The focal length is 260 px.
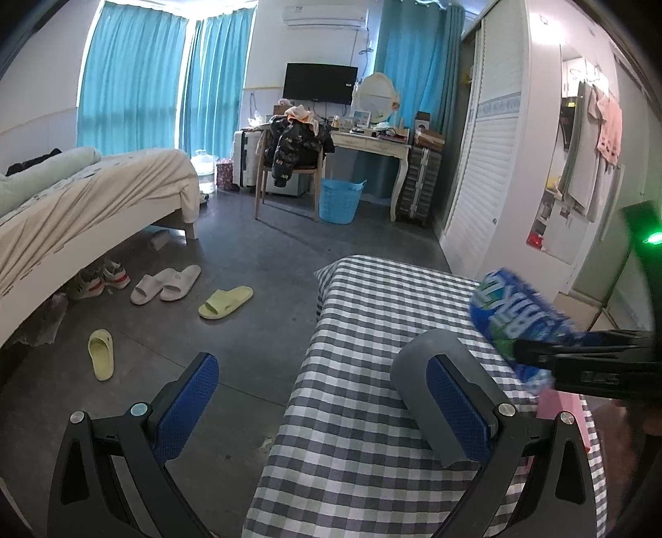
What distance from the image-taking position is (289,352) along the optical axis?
874mm

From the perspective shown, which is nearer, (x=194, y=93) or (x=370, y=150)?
(x=370, y=150)

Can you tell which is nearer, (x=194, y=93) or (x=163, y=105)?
(x=163, y=105)

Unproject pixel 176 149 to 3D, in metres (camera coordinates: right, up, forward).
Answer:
(-0.806, 0.740, 1.102)

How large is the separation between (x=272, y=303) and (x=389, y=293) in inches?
31.43

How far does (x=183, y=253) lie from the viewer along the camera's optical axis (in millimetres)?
1334

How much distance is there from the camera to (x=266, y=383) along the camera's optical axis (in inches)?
29.66

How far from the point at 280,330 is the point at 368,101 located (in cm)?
221.5

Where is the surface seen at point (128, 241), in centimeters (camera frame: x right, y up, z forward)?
(-131.6, 28.2, 136.1)

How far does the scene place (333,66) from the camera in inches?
71.95

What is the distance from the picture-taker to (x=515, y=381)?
22.0cm

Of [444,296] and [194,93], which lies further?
[194,93]

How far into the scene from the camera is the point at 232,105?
236.6 cm

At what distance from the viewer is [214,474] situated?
0.482 m

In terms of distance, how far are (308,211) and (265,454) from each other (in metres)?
1.845

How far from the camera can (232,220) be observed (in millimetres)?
1785

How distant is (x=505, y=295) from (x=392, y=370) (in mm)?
118

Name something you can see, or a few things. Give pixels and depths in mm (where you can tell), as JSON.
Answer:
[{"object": "bed", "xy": [83, 199]}, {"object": "blue basket", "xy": [341, 201], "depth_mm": 1810}, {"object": "grey cylinder", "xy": [411, 366], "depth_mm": 178}]
